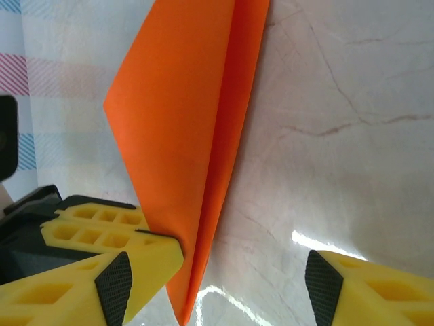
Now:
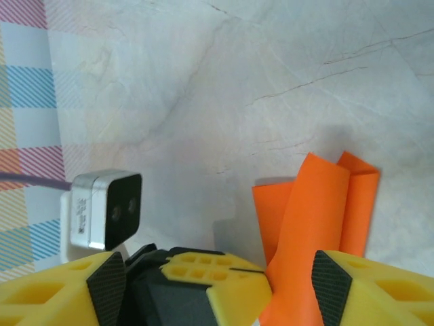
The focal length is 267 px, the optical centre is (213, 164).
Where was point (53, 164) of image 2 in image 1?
[18, 75]
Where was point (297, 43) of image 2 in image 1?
out of view
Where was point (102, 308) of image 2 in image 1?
on the gripper
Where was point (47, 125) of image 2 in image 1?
[11, 31]
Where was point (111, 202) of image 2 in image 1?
moved
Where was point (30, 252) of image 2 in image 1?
out of view
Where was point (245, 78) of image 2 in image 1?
out of view
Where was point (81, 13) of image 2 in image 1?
out of view
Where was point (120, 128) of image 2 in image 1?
out of view
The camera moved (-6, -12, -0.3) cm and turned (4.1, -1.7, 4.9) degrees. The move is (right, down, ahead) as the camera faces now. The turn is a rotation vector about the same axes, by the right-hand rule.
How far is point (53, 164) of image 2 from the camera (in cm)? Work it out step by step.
Match in image 1: (18, 75)
Lens distortion: small
Without the rotation = (18, 75) rotated by (-4.1, 1.7, -4.9) degrees = (28, 113)
Disparity in y = 113 - 164 = -51 px
Pixels from centre = 113 - 164 = -51 px
Depth = (focal length * move down - pixels from centre * move ahead) / disparity = (267 * (-12) - (-51) * (-0.3)) / (-51) = (-3204 - 15.3) / (-51) = -3219.3 / (-51) = 63.1 cm
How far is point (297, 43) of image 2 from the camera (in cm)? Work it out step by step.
Match in image 1: out of view, so can't triangulate
Estimated depth ≈ 14.1 cm
